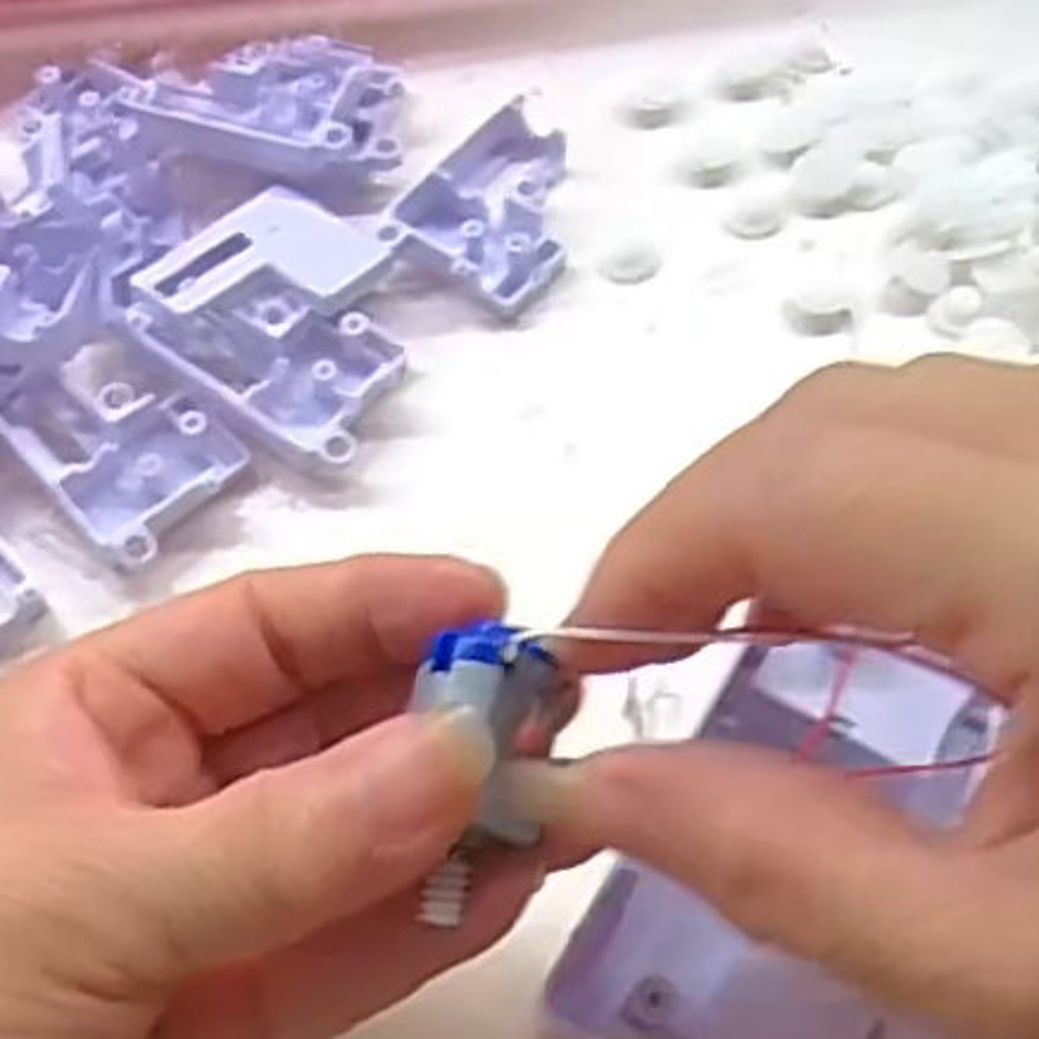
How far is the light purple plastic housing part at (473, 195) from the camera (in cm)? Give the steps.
Endpoints: (562, 132), (425, 269)
Physical span ≈ 4.3 cm
Span in pixels = √((562 - 425)² + (269 - 132)²) = 194 px
Focal length ≈ 1420 px
Distance from the camera = focal length × physical span / span in pixels = 1420 × 4.3 / 194 = 31.5 cm
